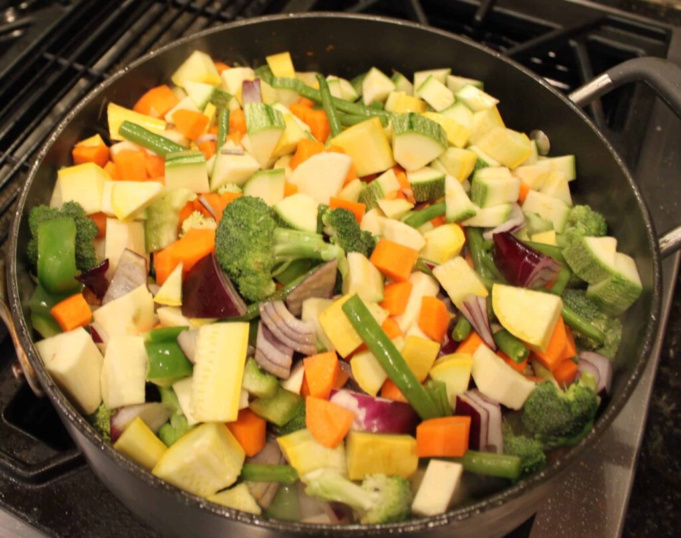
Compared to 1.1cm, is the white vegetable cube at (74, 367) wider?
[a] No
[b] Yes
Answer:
[b] Yes
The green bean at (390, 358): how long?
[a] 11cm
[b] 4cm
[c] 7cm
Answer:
[c] 7cm
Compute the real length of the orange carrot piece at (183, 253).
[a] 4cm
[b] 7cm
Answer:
[a] 4cm
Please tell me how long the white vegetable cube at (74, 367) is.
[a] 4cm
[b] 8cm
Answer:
[a] 4cm
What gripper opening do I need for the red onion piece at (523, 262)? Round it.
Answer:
2cm
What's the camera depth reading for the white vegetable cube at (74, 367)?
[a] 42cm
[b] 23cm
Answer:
[a] 42cm
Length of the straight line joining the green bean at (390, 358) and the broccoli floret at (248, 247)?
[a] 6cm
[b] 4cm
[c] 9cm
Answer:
[c] 9cm
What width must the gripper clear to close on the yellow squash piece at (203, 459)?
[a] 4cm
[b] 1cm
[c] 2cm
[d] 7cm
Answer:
[a] 4cm
